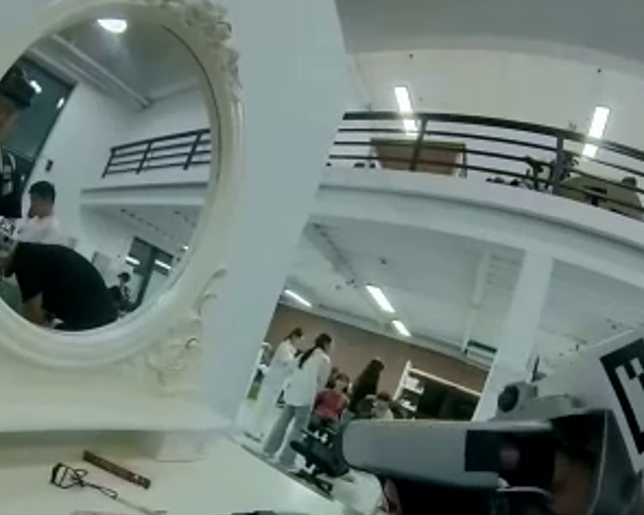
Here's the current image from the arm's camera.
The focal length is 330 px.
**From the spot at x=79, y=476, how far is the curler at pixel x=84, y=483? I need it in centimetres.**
2.0 centimeters

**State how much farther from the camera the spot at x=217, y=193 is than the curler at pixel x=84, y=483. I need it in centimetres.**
40.2 centimeters

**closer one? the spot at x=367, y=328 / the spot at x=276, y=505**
The spot at x=276, y=505

